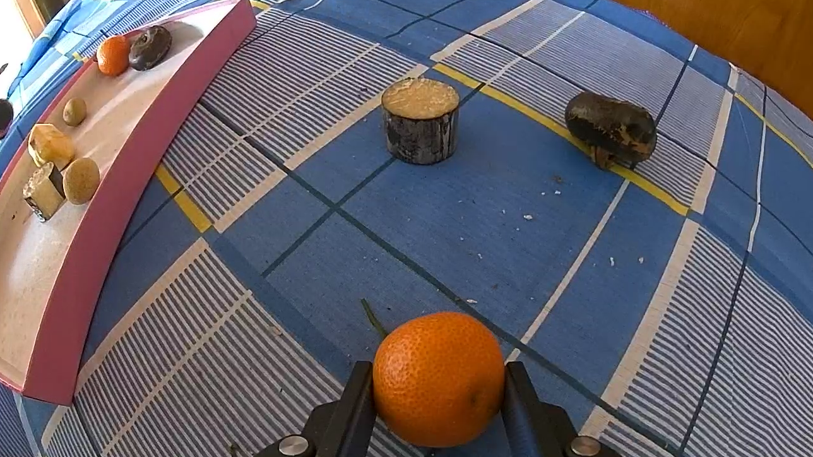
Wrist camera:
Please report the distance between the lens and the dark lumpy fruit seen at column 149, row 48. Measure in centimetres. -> Roughly 21.3 centimetres.
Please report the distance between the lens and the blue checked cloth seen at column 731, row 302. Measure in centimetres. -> Roughly 14.4 centimetres.
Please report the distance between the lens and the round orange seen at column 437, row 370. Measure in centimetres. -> Roughly 10.0 centimetres.
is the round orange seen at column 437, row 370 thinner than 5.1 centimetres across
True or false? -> true
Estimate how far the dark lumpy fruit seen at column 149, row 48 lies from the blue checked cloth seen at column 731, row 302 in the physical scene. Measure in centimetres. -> Estimated: 42.8 centimetres.
